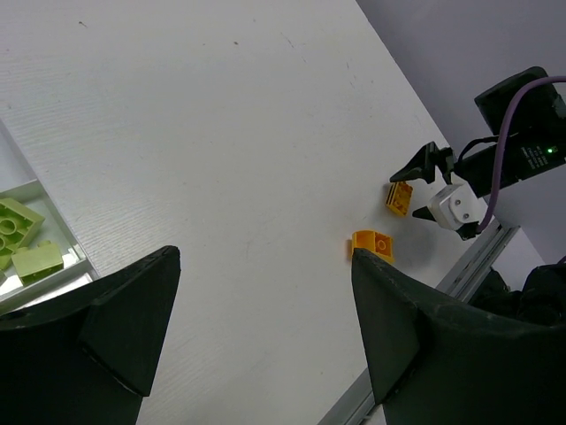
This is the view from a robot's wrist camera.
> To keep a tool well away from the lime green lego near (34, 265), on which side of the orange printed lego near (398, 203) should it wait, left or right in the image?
Right
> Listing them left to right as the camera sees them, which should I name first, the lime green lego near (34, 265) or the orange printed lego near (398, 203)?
The lime green lego
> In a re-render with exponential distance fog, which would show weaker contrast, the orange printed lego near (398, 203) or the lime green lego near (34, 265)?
The orange printed lego
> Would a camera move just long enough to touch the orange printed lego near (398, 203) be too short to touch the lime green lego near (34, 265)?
No
